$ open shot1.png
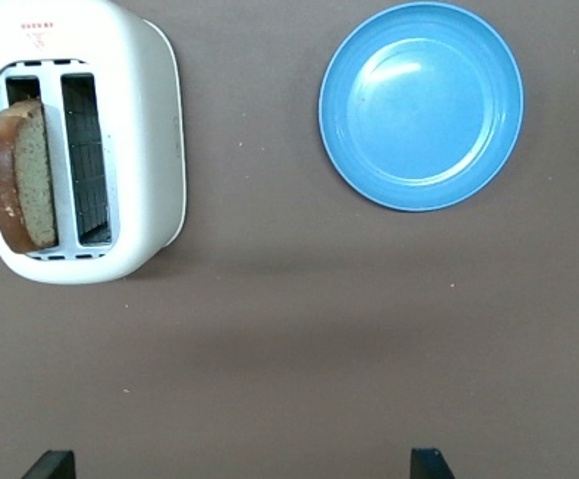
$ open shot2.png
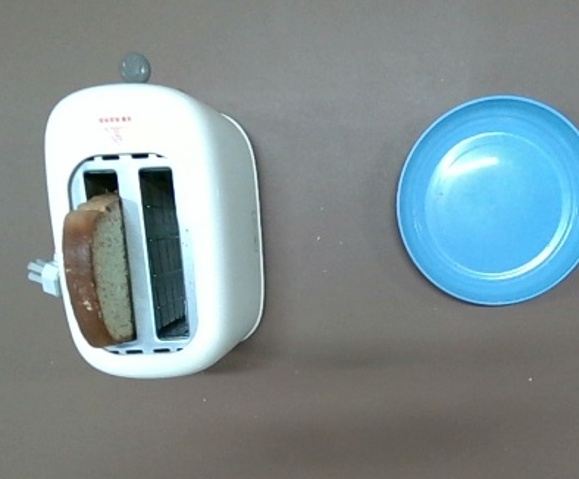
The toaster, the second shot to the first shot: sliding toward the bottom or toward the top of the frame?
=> Toward the top
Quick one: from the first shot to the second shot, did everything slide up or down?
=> Down
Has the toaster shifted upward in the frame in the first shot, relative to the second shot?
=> Yes
